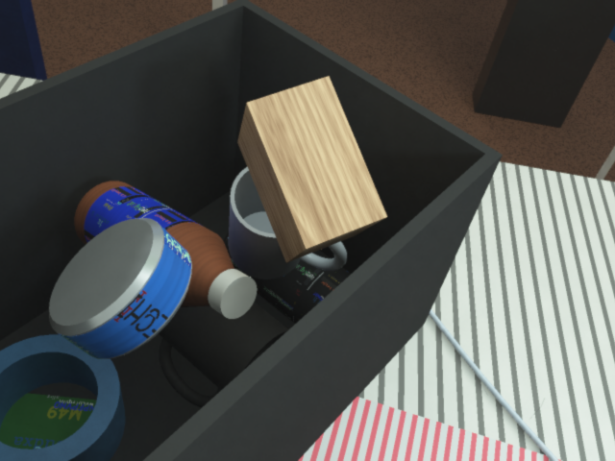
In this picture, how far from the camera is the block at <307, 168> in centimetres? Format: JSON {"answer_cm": 39.5}
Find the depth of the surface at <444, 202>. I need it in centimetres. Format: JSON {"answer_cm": 41.7}
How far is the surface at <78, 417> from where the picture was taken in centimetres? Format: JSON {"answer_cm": 51.7}
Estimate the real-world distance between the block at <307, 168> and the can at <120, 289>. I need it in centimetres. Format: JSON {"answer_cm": 12.9}
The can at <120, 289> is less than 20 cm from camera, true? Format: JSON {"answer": false}
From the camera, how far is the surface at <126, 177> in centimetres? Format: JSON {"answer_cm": 55.7}
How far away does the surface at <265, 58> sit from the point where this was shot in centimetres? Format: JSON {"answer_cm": 56.0}
